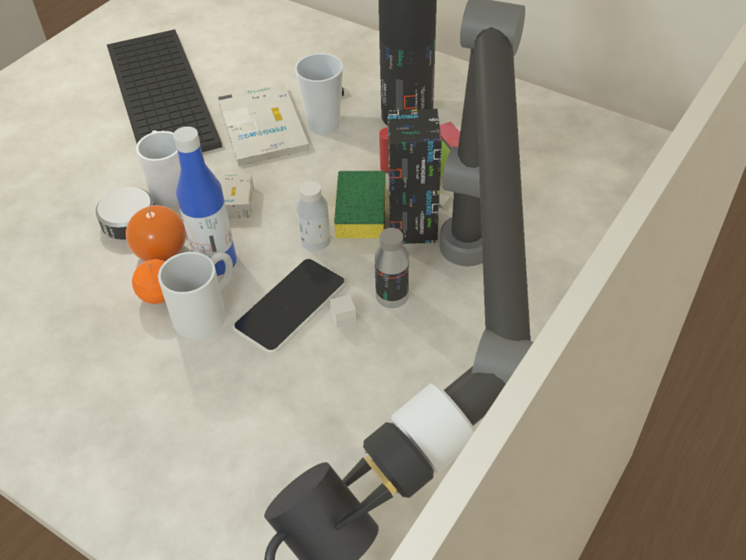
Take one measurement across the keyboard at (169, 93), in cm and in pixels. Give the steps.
Physical size ≈ 12.9 cm
Endpoints: (126, 107), (198, 85)
Size in the image = sqrt((198 - 126)^2 + (107 - 85)^2) = 75 px
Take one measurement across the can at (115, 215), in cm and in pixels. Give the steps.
Physical size ≈ 8.6 cm
Endpoints: (103, 231), (138, 188)
Size in the image = sqrt((138 - 103)^2 + (231 - 188)^2) = 55 px
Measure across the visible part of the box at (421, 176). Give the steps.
Physical size ≈ 6.9 cm
Endpoints: (388, 177), (440, 176)
Size in the image = sqrt((440 - 388)^2 + (177 - 176)^2) = 52 px
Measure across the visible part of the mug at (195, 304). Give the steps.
Physical size ≈ 11.4 cm
Endpoints: (195, 252), (195, 338)
Size in the image = 338 - 252 = 86 px
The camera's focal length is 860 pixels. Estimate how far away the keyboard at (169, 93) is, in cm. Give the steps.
Distance from the camera = focal length * physical size / size in the image = 860 * 12.9 / 75 = 147.9 cm
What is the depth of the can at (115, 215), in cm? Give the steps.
Distance from the camera = focal length * physical size / size in the image = 860 * 8.6 / 55 = 134.5 cm
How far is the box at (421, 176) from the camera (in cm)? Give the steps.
Distance from the camera = focal length * physical size / size in the image = 860 * 6.9 / 52 = 114.1 cm
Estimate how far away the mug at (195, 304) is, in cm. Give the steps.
Distance from the camera = focal length * physical size / size in the image = 860 * 11.4 / 86 = 114.0 cm
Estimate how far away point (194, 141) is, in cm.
105.9
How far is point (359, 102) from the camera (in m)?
1.472
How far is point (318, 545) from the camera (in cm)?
78.8
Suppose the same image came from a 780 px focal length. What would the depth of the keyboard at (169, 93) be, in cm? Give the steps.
Distance from the camera = focal length * physical size / size in the image = 780 * 12.9 / 75 = 134.2 cm
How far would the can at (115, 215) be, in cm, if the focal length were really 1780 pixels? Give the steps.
Distance from the camera = focal length * physical size / size in the image = 1780 * 8.6 / 55 = 278.3 cm
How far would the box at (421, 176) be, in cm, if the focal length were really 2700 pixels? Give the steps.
Distance from the camera = focal length * physical size / size in the image = 2700 * 6.9 / 52 = 358.3 cm
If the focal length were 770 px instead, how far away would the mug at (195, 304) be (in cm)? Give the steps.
Distance from the camera = focal length * physical size / size in the image = 770 * 11.4 / 86 = 102.1 cm
